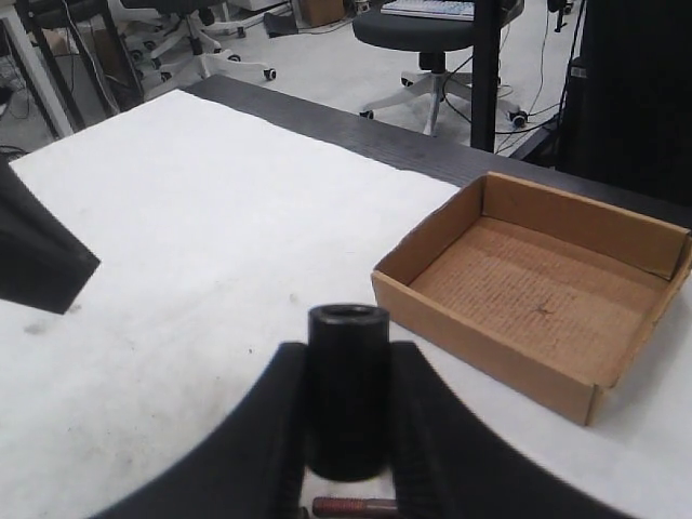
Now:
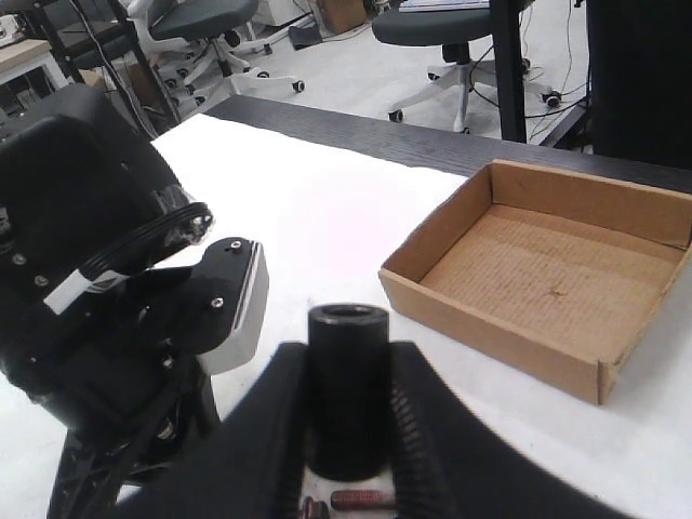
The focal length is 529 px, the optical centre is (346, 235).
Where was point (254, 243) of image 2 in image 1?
moved
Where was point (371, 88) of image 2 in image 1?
[344, 85]
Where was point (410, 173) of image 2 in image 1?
[398, 176]
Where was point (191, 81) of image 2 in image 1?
[158, 55]
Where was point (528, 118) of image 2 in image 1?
[496, 134]
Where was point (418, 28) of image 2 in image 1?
[399, 32]
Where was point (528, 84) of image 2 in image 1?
[498, 101]
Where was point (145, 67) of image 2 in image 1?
[113, 34]
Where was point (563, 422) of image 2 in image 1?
[549, 440]
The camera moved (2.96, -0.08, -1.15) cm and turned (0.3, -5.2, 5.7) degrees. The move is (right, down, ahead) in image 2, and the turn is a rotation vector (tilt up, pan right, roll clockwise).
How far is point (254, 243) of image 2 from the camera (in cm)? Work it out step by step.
In image 1: it moved, so can't triangulate
Estimated depth ≈ 25.7 cm
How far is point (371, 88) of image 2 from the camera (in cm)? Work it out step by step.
In image 1: (344, 85)
Lens distortion: small
Corrected for the turn = (344, 85) rotated by (-0.3, 5.2, -5.7) degrees = (377, 86)
Parallax in x = 377 - 371 = 6 px, too small to triangulate
Estimated depth ≈ 250.6 cm
